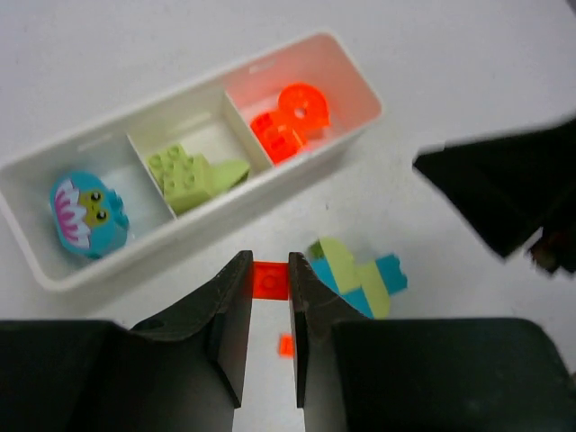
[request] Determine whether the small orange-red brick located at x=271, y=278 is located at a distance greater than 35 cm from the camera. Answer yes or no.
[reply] no
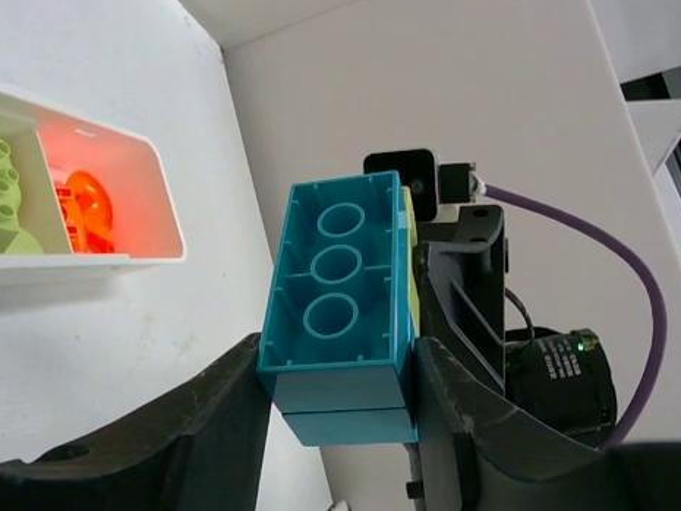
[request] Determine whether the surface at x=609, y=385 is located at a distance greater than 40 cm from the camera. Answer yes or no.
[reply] no
